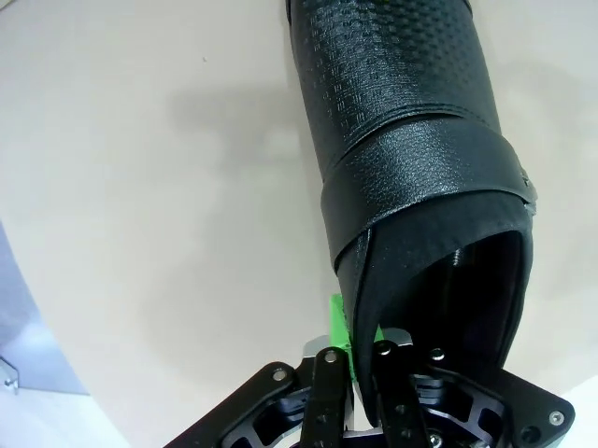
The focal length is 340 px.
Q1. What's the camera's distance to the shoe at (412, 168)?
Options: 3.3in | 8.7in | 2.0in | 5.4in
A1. 3.3in

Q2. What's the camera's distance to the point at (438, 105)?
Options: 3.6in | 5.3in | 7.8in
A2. 3.6in

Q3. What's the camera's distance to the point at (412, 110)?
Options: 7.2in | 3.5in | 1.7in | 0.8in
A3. 3.5in

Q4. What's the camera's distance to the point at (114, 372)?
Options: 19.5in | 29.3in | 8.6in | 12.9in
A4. 8.6in

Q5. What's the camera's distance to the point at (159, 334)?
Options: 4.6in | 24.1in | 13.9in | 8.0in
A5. 8.0in

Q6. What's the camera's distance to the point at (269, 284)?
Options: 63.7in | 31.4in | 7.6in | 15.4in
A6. 7.6in

